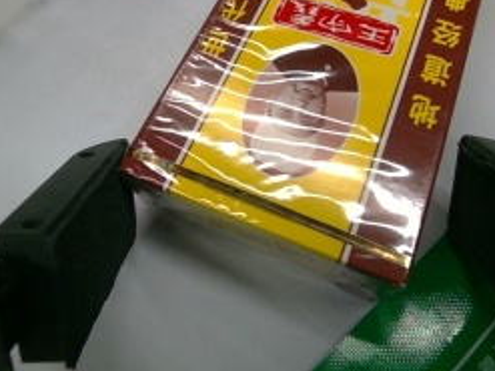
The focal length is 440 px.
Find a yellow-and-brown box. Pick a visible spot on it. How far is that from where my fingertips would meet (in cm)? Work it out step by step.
Where the fingertips would meet: at (290, 157), depth ≈ 11.2 cm
Yellow-and-brown box: at (287, 145), depth ≈ 7.7 cm
Ahead = object depth − fingertip depth = 7.7 − 11.2 = -3.5 cm
Right of the fingertips ≈ -0.3 cm
Down from the fingertips ≈ -0.4 cm
Total distance = √(ahead² + right² + down²) = √((-3.5)² + (-0.3)² + (-0.4)²) = 3.5 cm
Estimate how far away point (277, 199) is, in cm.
8.2
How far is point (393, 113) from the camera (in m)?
0.086
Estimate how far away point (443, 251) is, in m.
0.089
